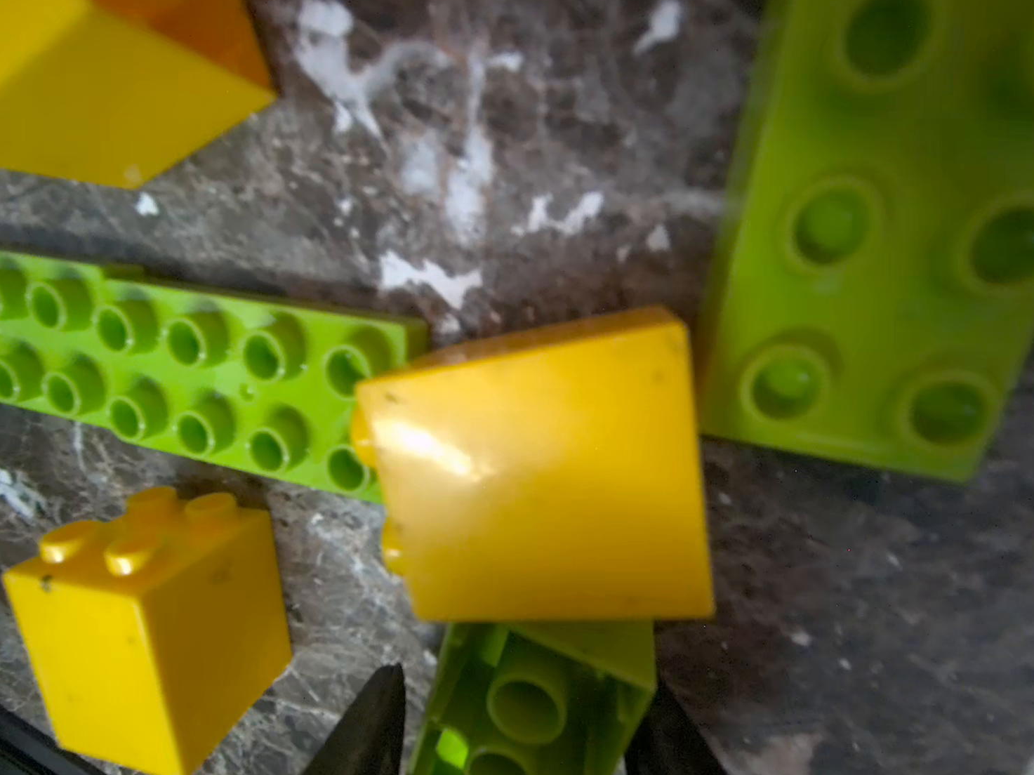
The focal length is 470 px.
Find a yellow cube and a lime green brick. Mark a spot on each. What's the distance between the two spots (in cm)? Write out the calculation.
Yellow cube: at (147, 605), depth ≈ 8.1 cm
Lime green brick: at (217, 377), depth ≈ 8.9 cm
Gap in the image plane ≈ 3.8 cm
Depth gap = 8.9 - 8.1 = 0.8 cm
Distance = √(gap in the image plane² + depth gap²) = √(3.8² + 0.8²) = 3.9 cm
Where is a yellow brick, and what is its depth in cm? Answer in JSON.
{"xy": [73, 81], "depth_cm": 6.2}
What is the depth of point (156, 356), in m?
0.091
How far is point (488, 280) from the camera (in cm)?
8.2
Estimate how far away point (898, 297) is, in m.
0.052
